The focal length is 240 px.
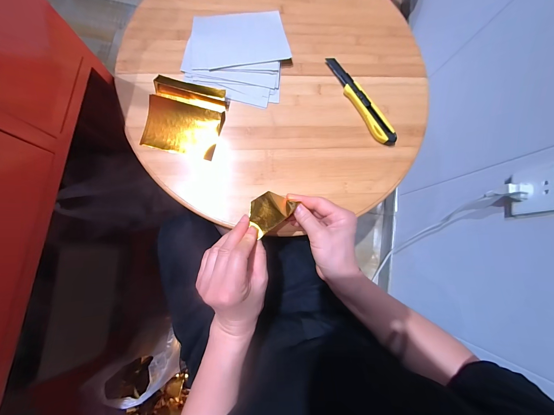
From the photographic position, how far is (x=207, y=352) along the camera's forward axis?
1.024ft

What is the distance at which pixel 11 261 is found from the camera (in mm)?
298

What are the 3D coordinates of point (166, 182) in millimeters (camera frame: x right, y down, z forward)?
(-185, -42, 407)

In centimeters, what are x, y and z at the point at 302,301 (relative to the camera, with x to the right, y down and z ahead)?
(4.7, 17.2, 44.4)

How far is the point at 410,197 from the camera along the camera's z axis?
83.6cm

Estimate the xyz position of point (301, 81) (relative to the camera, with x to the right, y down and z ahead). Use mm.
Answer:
(46, -236, 456)

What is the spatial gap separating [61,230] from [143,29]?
1.428 feet

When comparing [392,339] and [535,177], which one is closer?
[392,339]

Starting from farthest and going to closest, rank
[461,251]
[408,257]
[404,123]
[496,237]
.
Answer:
[408,257] → [461,251] → [496,237] → [404,123]

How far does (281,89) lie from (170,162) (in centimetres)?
23.9

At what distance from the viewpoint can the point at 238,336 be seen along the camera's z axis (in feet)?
0.999

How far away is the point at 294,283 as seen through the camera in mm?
446

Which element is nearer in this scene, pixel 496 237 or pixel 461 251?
pixel 496 237

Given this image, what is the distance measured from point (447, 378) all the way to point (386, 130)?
37.8 centimetres

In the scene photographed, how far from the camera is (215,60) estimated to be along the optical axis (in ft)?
1.412

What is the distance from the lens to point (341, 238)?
0.308 m

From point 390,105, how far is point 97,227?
740mm

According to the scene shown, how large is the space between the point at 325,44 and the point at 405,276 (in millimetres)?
699

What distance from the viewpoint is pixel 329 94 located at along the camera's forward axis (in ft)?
1.498

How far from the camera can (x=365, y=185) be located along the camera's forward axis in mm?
438

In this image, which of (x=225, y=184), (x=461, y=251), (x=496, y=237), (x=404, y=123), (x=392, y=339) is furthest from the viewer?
(x=461, y=251)

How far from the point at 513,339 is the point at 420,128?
1.424 feet

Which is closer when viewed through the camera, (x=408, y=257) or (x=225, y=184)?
(x=225, y=184)
